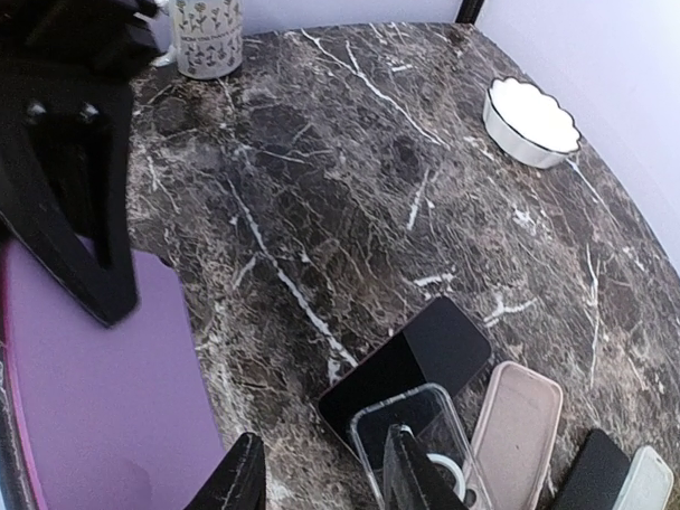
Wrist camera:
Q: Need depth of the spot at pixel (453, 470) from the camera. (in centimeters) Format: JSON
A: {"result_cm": 24.0}
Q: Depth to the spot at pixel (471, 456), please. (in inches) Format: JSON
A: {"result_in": 10.0}
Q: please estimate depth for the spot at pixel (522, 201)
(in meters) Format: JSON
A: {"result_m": 0.397}
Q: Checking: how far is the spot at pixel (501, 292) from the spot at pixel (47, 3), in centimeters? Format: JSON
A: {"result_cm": 36.7}
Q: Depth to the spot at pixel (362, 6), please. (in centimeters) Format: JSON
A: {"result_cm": 55.7}
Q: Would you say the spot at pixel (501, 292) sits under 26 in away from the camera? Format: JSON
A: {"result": true}
